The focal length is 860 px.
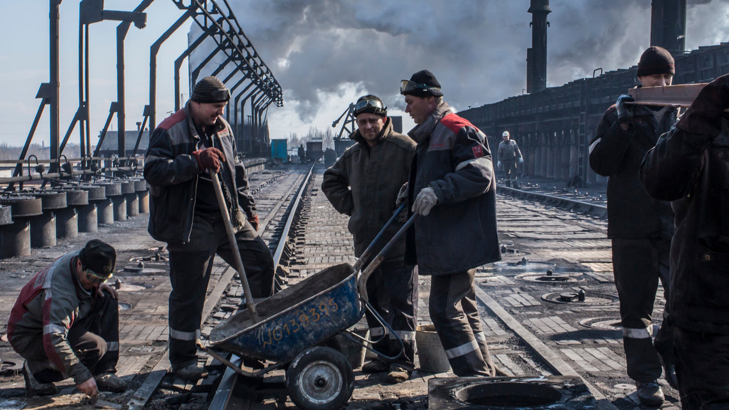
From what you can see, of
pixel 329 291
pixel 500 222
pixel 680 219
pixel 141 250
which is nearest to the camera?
pixel 680 219

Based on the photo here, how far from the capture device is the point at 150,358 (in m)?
6.20

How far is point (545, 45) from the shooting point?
136ft

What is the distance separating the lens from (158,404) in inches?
196

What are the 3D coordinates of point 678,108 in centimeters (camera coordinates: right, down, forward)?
(189, -58, 517)

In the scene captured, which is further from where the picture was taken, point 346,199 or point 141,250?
point 141,250

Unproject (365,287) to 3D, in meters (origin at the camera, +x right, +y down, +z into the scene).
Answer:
(0.00, 0.50, 5.24)

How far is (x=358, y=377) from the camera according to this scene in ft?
18.5

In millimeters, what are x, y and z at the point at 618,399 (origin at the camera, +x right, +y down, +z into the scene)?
(1486, 1143, 4983)

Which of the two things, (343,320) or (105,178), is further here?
(105,178)

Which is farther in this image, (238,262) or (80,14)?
(80,14)

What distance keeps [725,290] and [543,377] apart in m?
2.19

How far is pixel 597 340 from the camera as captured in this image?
6642 millimetres

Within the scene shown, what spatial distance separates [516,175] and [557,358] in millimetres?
24615

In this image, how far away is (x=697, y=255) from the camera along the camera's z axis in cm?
283

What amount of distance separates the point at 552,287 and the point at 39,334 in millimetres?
5824

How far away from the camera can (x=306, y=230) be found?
1575 centimetres

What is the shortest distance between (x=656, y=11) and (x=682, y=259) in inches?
1044

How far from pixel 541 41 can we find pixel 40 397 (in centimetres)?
3881

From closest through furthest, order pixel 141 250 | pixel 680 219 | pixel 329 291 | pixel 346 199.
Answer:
pixel 680 219, pixel 329 291, pixel 346 199, pixel 141 250

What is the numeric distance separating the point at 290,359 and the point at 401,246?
4.12 ft

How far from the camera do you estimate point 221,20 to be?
26.7 meters

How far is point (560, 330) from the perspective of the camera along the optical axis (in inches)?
277
